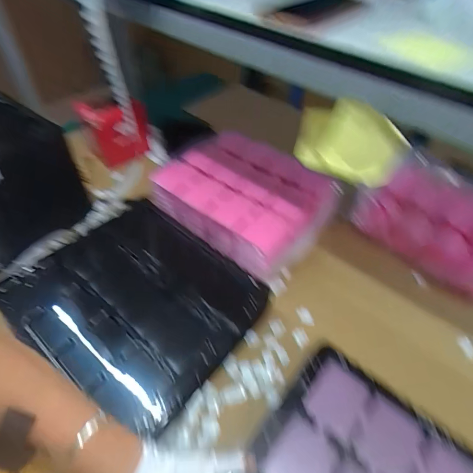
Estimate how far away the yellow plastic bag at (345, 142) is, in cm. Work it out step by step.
Edges: (303, 112), (409, 150)
Physical size ≈ 12.5 cm
Apparent size = √((409 - 303)² + (150 - 112)²) = 113 px
Focal length ≈ 310 px
Depth = focal length · physical size / apparent size = 310 · 12.5 / 113 = 34.3 cm
